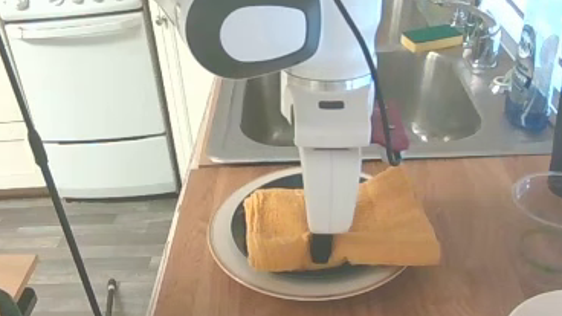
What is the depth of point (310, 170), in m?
0.501
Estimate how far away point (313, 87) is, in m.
0.521
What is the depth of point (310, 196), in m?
0.506
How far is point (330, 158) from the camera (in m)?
0.501
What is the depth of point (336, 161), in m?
0.499
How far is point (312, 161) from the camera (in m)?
0.501
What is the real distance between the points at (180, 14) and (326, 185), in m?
0.186
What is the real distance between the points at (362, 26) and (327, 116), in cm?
8.0
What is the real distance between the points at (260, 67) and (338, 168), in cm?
10.6
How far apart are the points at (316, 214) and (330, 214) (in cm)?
1.2
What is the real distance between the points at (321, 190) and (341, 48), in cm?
12.0
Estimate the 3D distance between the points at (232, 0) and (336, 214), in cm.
19.7
